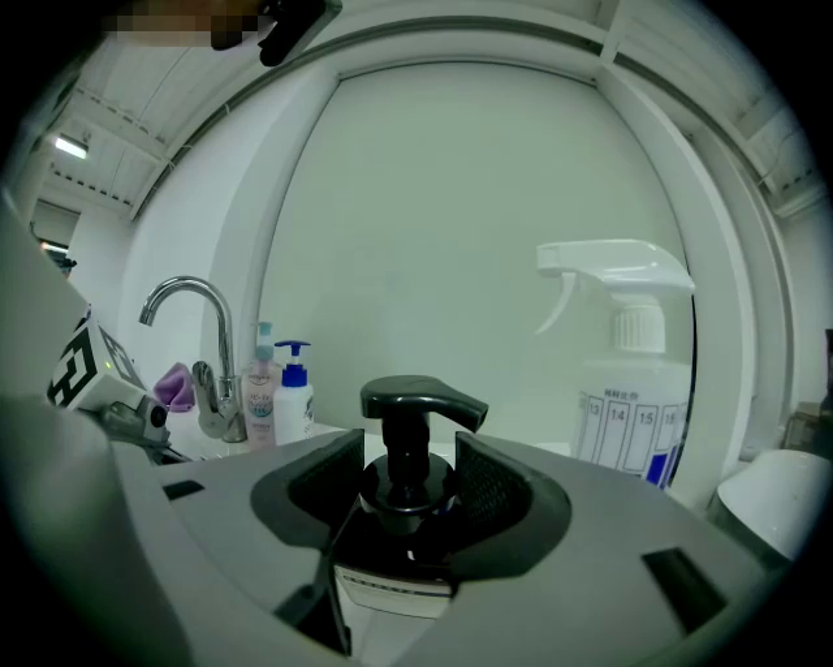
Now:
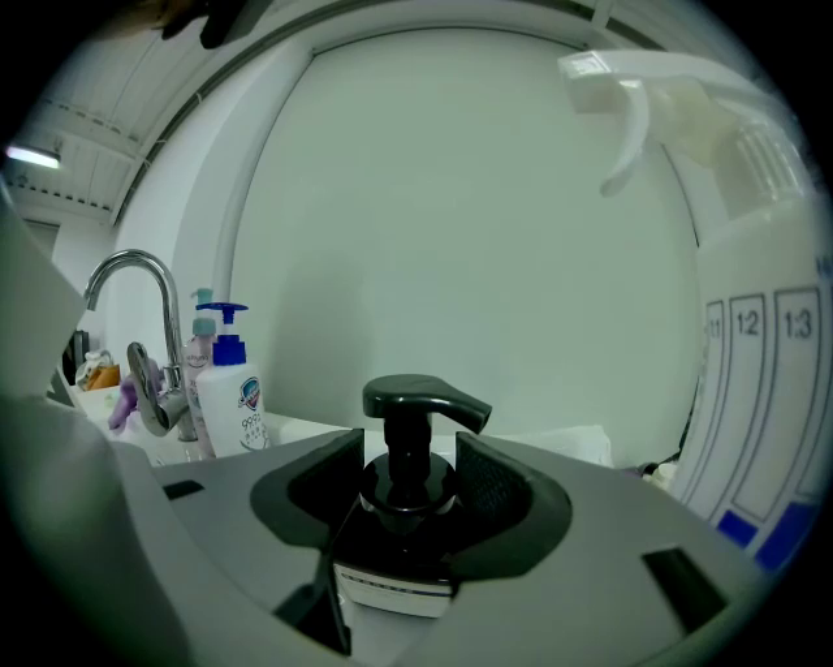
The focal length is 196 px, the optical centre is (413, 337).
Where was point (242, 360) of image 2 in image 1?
[304, 383]
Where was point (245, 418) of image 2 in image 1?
[304, 428]
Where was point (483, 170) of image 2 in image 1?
[491, 220]
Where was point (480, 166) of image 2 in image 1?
[489, 217]
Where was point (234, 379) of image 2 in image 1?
[301, 398]
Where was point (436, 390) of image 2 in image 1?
on the gripper
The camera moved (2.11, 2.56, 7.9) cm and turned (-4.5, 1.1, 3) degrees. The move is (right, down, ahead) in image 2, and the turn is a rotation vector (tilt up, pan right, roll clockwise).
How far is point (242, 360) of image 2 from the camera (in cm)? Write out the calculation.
Same point in image 1: (304, 383)
Lens distortion: too large to triangulate
Depth ≈ 14.6 cm
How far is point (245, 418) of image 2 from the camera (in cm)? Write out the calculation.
Same point in image 1: (304, 428)
Lens distortion: too large to triangulate
Depth ≈ 13.6 cm
